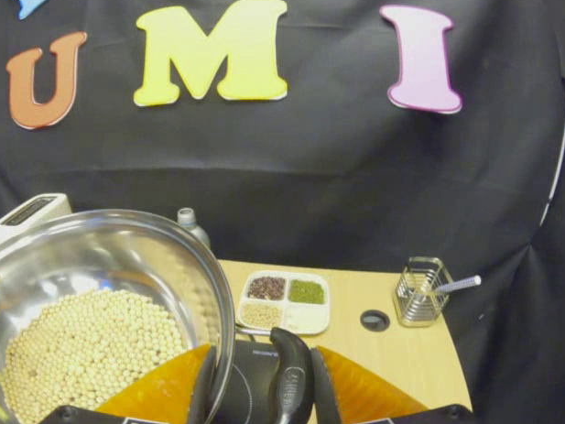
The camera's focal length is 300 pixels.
Of pixel (137, 304) and pixel (380, 139), which lies nearer to the camera?
Answer:
Pixel (137, 304) is closest.
How much further from the lens than pixel (92, 275) is pixel (235, 129)?
Answer:
It's 38.1 cm deeper.
100 cm: is pixel (73, 179) farther than that from the camera? Answer yes or no.
Answer:
no
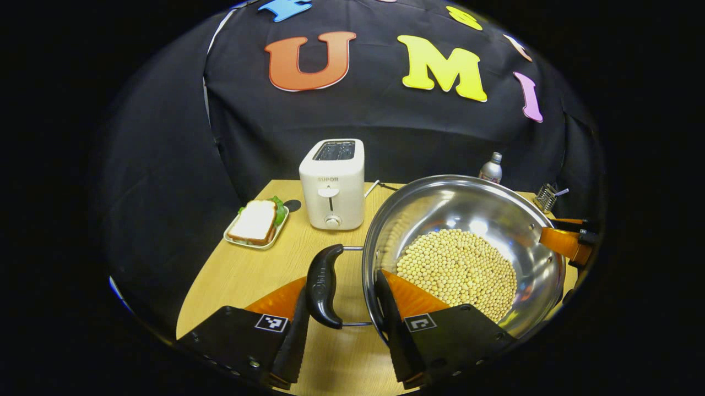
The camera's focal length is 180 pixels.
Of pixel (473, 122) and pixel (305, 234), which lies nearer to the camera?
Answer:
Pixel (305, 234) is closest.
How much further from the lens than pixel (330, 214) is pixel (215, 160)?
Answer:
It's 13.9 cm deeper.
100 cm: is pixel (296, 161) farther than that from the camera? Answer yes or no.
Answer:
no
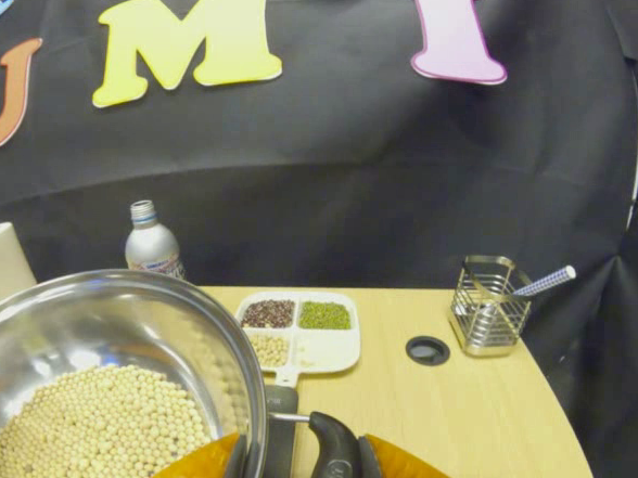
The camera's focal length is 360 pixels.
Of pixel (342, 390) and pixel (557, 307), which lies nearer to the camera?
Answer:
Pixel (342, 390) is closest.
How much further from the lens than pixel (483, 443) is pixel (200, 57)?
Answer:
It's 29.5 cm deeper.
60 cm: is pixel (425, 392) farther than that from the camera? Answer yes or no.
Answer:
no
